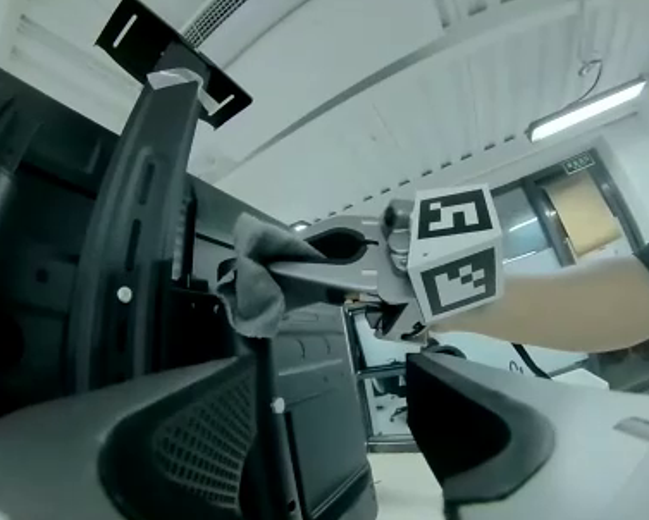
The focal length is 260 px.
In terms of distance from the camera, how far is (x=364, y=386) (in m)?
3.205

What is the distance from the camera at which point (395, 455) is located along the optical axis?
262.8 centimetres

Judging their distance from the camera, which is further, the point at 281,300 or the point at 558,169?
the point at 558,169

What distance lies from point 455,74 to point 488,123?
785 mm

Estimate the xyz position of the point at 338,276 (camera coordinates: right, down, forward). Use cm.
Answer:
(1.1, 1.3, 20.4)

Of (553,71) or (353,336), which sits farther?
(353,336)

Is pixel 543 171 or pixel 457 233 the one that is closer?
pixel 457 233

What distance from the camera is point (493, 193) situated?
2.771 metres

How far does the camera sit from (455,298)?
0.174m

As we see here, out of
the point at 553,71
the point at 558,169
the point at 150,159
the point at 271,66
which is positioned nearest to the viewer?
the point at 150,159

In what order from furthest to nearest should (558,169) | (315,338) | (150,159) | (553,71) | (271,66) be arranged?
(558,169)
(553,71)
(271,66)
(315,338)
(150,159)

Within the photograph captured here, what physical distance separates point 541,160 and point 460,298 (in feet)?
10.758

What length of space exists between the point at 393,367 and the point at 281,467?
3.133m

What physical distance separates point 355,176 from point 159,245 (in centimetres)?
259.6

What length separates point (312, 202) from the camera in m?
2.987

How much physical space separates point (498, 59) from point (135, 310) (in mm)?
2314

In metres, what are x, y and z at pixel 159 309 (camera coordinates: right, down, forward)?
(-0.132, 0.042, 0.190)

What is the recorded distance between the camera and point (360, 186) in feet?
9.202

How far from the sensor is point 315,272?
20.8 cm

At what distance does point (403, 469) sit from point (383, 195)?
9.969ft

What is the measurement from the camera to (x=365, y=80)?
1.278 meters

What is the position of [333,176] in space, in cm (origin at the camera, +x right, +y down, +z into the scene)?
(8.6, -85.1, 255.2)

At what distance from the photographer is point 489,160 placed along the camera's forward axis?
2387mm
